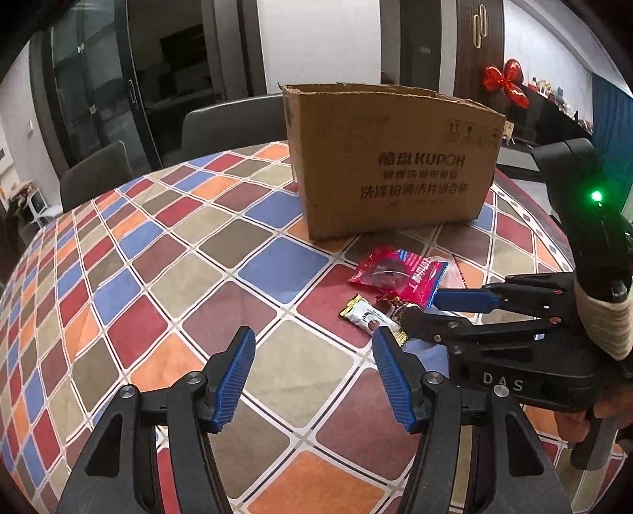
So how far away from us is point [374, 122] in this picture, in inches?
Around 6.6in.

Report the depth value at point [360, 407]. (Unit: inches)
It's roughly 5.8in from the lens.

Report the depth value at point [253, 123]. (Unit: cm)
It's 52.2cm away.

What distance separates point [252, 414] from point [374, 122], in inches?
Around 9.5in, point to point.

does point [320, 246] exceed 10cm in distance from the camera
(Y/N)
Y

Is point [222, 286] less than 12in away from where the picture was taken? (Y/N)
Y

